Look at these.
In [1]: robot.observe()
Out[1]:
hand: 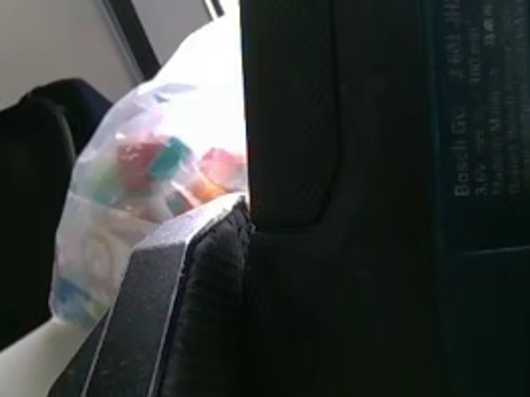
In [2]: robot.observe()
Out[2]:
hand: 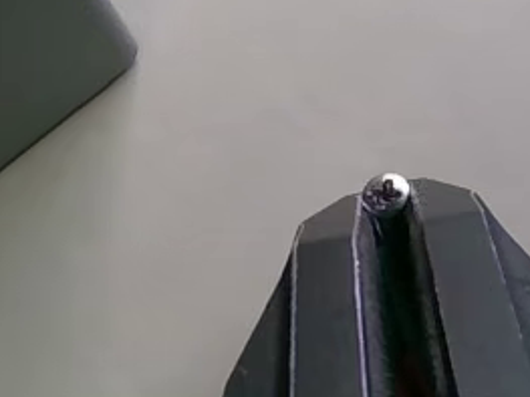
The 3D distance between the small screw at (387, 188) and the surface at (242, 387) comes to 4.3 centimeters.
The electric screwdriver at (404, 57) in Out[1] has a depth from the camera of 7.3 centimeters.
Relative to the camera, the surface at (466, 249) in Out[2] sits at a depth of 7.7 centimeters.
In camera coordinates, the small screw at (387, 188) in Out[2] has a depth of 10.6 centimeters.
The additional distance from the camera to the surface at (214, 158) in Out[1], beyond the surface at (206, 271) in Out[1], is 42.7 centimeters.
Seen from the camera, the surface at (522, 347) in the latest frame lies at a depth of 6.5 centimeters.
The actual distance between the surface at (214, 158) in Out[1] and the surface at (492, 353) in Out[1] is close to 43.7 centimeters.
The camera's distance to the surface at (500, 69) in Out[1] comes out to 7.2 centimeters.
